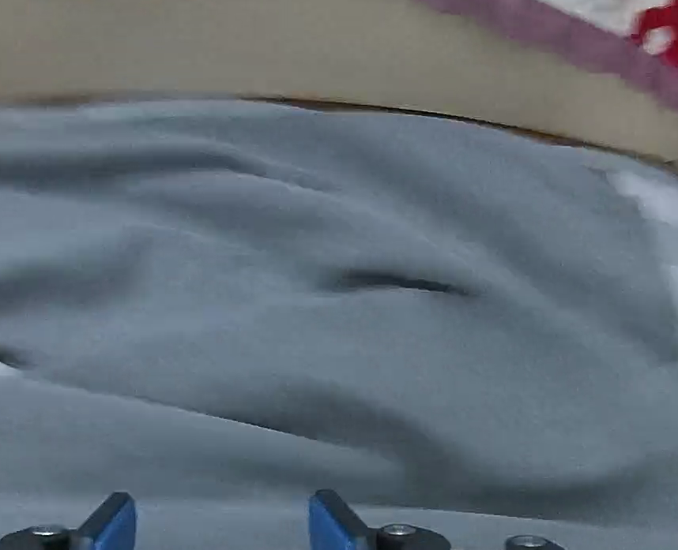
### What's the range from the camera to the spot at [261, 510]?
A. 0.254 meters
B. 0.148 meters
A.

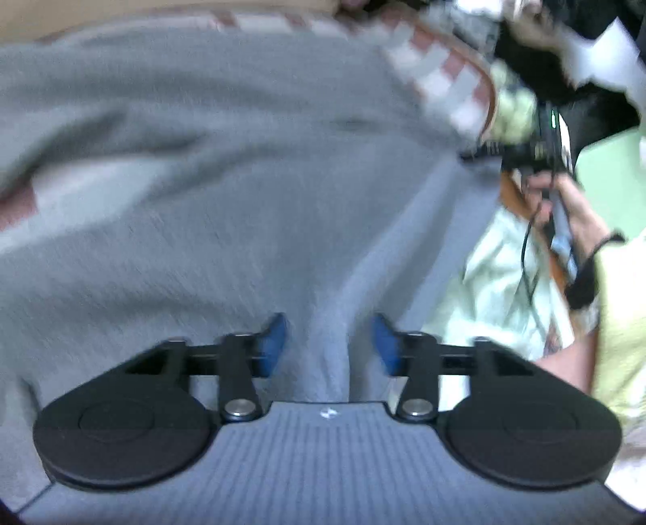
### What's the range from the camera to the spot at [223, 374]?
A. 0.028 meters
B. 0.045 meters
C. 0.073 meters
C.

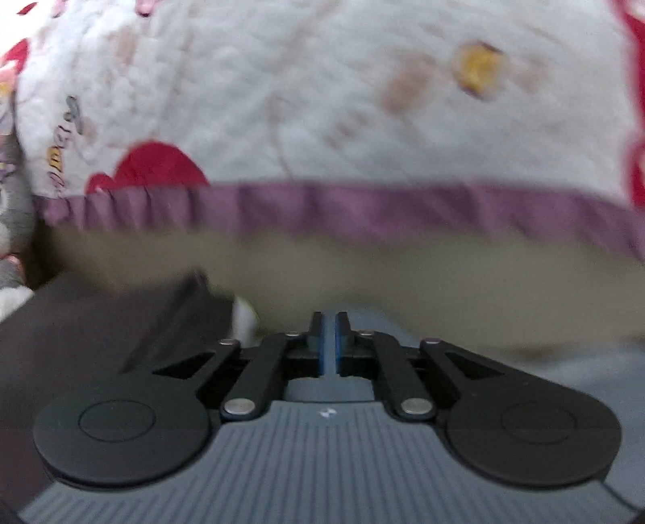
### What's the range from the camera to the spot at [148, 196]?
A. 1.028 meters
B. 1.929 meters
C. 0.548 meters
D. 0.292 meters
D.

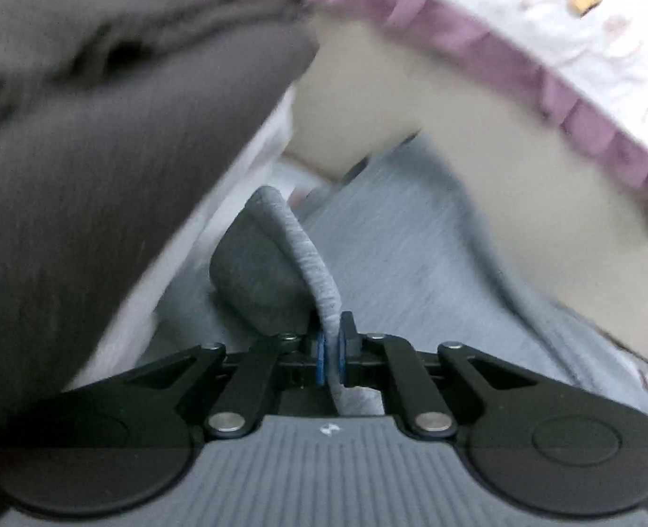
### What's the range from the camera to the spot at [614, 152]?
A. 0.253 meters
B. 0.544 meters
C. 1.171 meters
A.

